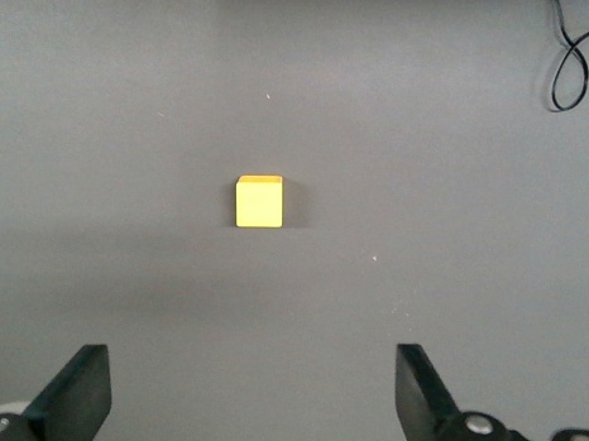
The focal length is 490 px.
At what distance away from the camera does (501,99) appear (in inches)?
22.66

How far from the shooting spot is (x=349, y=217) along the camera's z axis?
0.60 m

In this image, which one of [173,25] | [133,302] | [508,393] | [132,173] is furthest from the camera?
[508,393]

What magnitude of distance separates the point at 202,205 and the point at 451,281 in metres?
0.33

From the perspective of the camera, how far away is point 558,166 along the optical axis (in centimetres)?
59.6

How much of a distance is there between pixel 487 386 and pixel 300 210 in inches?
13.41

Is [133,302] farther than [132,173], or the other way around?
[133,302]

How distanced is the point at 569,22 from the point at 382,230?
32.2 centimetres

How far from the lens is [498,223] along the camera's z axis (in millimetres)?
611

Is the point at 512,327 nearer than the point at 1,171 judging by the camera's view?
No

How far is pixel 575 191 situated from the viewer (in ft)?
1.98

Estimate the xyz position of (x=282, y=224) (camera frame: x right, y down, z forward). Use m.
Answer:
(-0.015, 0.004, 0.605)

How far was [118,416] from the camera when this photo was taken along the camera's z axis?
66.0 centimetres

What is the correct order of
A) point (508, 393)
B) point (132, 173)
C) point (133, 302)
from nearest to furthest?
1. point (132, 173)
2. point (133, 302)
3. point (508, 393)

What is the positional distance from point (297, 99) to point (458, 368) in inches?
15.88

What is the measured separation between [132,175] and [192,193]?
77 mm

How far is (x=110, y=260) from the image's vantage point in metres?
0.61

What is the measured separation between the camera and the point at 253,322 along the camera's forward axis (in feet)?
2.08

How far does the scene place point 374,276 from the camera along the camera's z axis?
0.62m

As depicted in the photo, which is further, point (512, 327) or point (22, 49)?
point (512, 327)

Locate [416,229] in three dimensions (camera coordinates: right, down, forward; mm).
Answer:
(150, 10, 610)

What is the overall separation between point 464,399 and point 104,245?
0.51 metres

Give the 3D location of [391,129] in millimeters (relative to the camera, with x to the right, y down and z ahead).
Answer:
(115, -109, 581)
